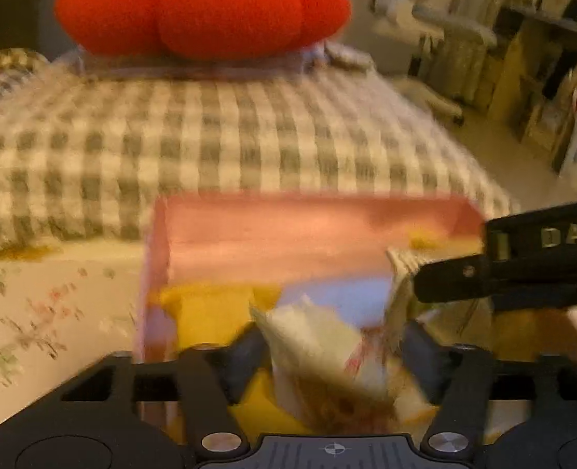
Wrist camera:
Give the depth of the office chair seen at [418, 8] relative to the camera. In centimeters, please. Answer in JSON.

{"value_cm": 128.4}

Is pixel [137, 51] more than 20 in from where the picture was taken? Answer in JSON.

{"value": false}

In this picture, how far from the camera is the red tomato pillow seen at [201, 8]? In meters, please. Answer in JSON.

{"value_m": 0.298}

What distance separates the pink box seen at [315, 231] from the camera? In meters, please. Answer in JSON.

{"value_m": 0.298}

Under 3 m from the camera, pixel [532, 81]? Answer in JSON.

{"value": true}

